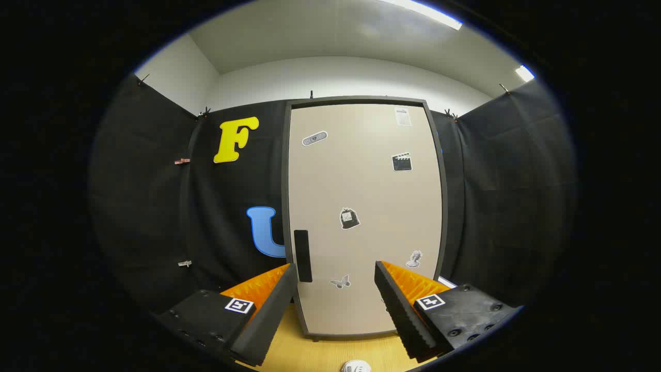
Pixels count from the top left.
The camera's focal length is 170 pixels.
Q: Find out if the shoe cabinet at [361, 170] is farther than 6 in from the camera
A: Yep.
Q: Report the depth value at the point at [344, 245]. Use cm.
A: About 33.6 cm.
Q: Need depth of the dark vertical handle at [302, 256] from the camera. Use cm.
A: About 34.4 cm.
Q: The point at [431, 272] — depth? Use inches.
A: About 12.0 in.
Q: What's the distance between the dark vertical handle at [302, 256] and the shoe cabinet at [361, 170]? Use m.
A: About 0.245 m.
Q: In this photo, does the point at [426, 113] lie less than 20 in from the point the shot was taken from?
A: Yep.
